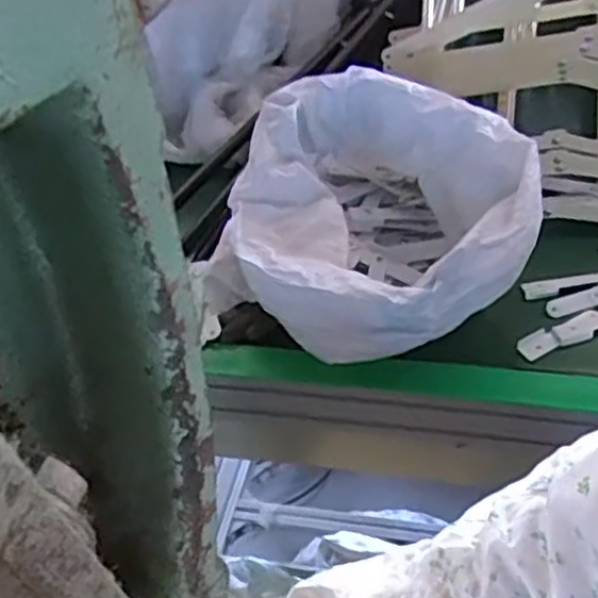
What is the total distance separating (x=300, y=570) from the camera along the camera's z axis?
133.4cm

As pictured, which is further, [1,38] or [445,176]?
[445,176]

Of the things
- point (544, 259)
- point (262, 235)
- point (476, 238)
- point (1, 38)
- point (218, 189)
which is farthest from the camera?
point (218, 189)

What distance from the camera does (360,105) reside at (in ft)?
2.642

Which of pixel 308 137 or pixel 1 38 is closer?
pixel 1 38

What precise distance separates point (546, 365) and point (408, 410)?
0.144 metres

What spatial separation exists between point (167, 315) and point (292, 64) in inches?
38.92

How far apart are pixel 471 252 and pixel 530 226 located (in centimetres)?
6.7

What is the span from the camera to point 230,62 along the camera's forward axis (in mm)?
1056

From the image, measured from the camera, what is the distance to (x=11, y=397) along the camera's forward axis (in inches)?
7.07

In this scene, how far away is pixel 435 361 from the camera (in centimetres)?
73.8

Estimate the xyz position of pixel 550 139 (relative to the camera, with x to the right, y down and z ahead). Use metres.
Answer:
(0.279, -0.175, 0.839)

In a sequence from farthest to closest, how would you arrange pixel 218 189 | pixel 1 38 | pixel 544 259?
pixel 218 189 > pixel 544 259 > pixel 1 38

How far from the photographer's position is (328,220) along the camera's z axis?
0.750 metres

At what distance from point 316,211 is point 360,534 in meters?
0.801

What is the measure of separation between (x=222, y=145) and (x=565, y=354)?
1.702 feet

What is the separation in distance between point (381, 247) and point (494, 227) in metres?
0.155

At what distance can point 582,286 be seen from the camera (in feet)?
2.564

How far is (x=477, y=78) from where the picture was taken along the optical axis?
92.8 centimetres

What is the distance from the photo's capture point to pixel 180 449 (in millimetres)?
194

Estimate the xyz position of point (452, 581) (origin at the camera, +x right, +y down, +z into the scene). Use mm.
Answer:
(76, 141, 358)

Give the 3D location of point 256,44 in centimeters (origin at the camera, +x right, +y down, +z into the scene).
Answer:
(-5.0, -32.6, 104.3)

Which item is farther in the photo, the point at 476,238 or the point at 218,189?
the point at 218,189
